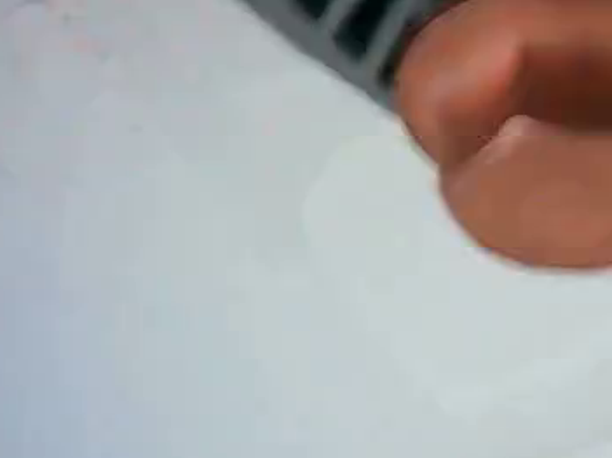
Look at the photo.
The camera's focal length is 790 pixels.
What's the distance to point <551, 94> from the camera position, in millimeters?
I'd say 71 millimeters.
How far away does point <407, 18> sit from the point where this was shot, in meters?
I'd say 0.079 meters.
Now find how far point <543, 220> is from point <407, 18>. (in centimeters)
About 2.4 centimeters, straight-line.
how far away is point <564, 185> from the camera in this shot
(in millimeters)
It's roughly 73 millimeters from the lens.
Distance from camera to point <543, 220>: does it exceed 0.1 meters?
Nope.
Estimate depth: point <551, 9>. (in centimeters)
Roughly 7.0 centimeters.
